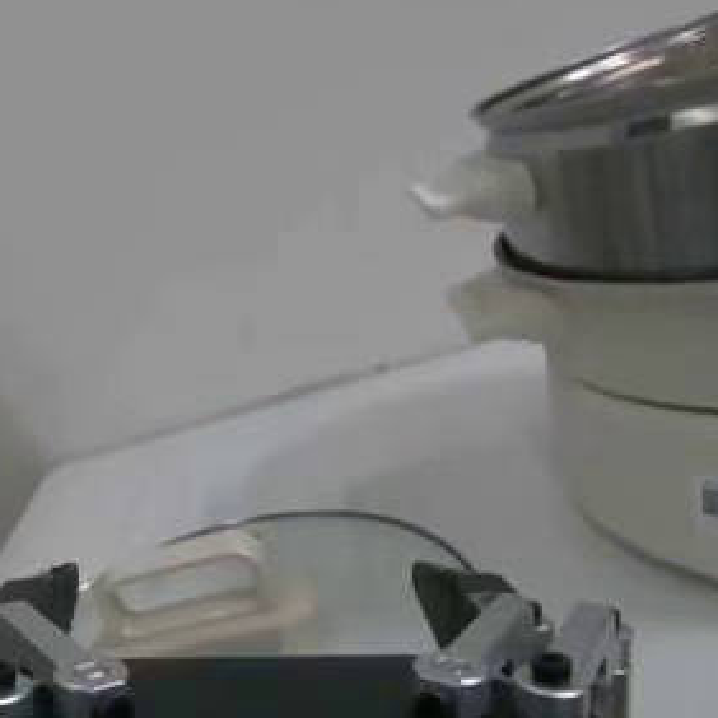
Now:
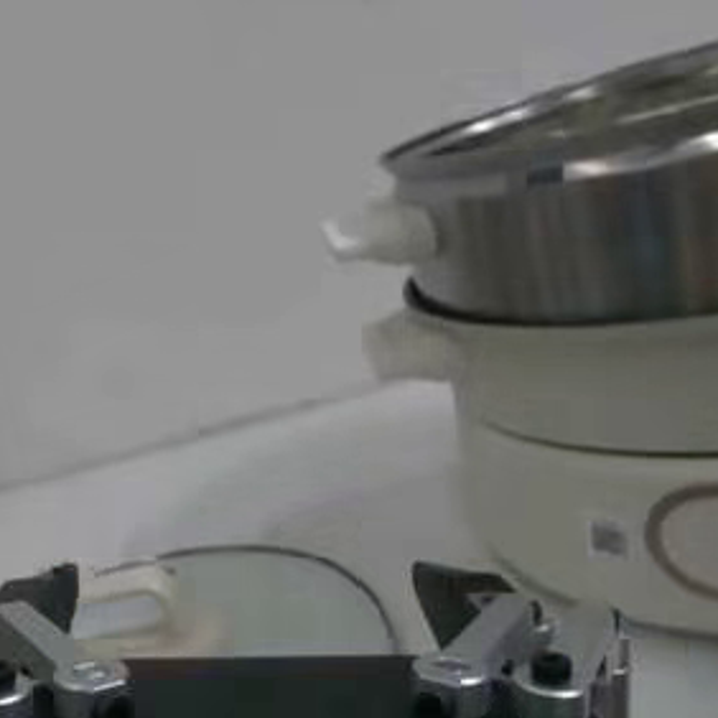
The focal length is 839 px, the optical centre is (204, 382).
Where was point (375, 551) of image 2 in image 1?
[462, 518]
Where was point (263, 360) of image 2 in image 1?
[338, 324]
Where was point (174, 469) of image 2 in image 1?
[250, 435]
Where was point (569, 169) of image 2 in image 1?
[677, 117]
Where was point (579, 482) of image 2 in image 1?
[684, 445]
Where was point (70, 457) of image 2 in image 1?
[145, 423]
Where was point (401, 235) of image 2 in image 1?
[496, 190]
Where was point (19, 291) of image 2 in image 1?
[93, 258]
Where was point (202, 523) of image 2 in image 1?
[281, 488]
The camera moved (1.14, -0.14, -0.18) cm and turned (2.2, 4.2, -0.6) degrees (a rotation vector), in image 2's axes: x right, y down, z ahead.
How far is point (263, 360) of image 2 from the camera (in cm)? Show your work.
In image 1: (338, 324)
Lens distortion: small
Corrected for the turn = (338, 324) rotated by (-2.2, -4.2, 0.6) degrees = (276, 358)
Parallax in x = 276 - 263 = 13 px
Pixels from centre = 276 - 204 = 72 px
Depth = (focal length × move right - pixels from centre × move ahead) / parallax = (839 × 1.14 - 72 × (-0.18)) / 13 = (956.46 - (-12.96)) / 13 = 969.42 / 13 = 74.6 cm
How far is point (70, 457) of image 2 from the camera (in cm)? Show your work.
In image 1: (145, 423)
Lens distortion: small
Corrected for the turn = (145, 423) rotated by (-2.2, -4.2, 0.6) degrees = (82, 455)
Parallax in x = 82 - 70 = 12 px
Pixels from centre = 82 - 204 = -122 px
Depth = (focal length × move right - pixels from centre × move ahead) / parallax = (839 × 1.14 - (-122) × (-0.18)) / 12 = (956.46 - 21.96) / 12 = 934.5 / 12 = 77.9 cm
